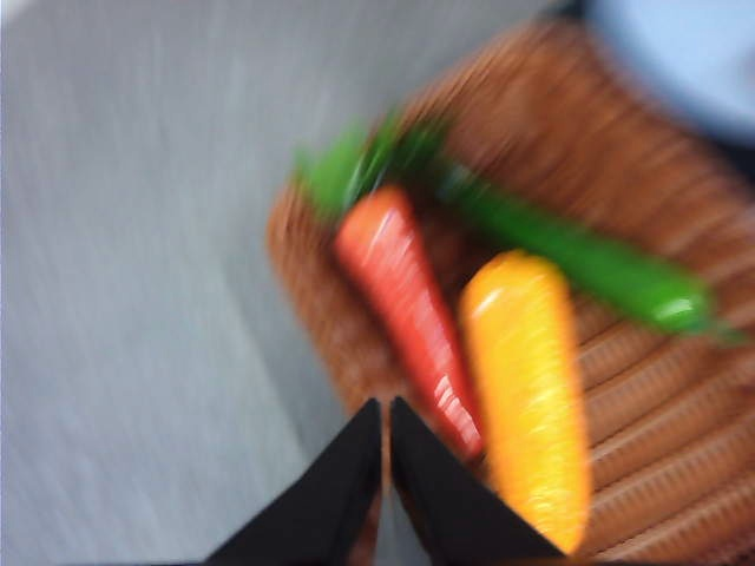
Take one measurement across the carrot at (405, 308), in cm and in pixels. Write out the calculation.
Actual size ≈ 13.9 cm
Endpoints: (363, 201), (462, 453)
Size in pixels = √((462 − 363)² + (453 − 201)²) = 271 px
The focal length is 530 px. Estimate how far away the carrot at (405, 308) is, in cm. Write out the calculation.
Depth = focal length × actual size / size in pixels = 530 × 13.9 / 271 = 27.2 cm
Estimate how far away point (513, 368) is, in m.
0.24
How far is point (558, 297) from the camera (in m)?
0.26
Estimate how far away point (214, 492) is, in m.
0.34
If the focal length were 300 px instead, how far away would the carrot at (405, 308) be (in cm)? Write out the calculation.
Depth = focal length × actual size / size in pixels = 300 × 13.9 / 271 = 15.4 cm
